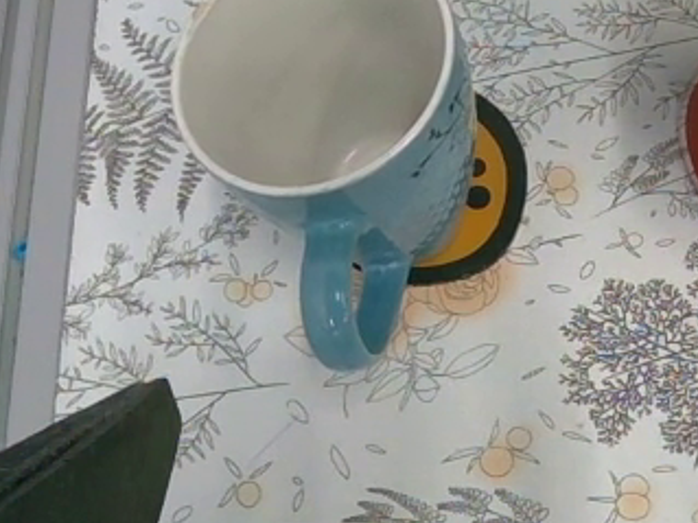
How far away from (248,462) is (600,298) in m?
0.14

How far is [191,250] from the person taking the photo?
1.239 feet

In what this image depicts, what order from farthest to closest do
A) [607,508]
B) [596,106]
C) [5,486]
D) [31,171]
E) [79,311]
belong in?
[31,171]
[79,311]
[596,106]
[607,508]
[5,486]

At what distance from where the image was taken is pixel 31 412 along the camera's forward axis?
0.38 metres

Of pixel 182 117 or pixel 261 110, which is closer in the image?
pixel 182 117

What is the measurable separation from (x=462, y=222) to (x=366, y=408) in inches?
3.02

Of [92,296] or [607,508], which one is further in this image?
[92,296]

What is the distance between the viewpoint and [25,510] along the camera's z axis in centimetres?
10.3

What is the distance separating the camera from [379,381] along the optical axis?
0.34 metres

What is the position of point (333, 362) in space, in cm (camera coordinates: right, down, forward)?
(-0.4, 2.8, 26.5)

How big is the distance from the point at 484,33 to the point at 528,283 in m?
0.11

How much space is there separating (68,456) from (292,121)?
23.1 centimetres

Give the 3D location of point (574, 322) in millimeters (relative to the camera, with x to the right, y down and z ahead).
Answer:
(80, 22, 325)

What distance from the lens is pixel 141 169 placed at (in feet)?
1.30

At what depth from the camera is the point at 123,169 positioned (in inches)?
15.76

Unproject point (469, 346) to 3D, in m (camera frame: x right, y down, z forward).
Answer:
(0.044, 0.031, 0.333)

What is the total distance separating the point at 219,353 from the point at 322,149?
8.6 cm

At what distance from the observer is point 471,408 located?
12.83 inches

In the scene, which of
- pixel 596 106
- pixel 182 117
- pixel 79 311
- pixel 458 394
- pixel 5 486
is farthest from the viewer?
pixel 79 311

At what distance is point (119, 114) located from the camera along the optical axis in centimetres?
41.0

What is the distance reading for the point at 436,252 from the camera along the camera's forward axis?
34.4 cm

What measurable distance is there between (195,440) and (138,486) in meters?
0.22

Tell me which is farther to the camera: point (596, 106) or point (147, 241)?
point (147, 241)
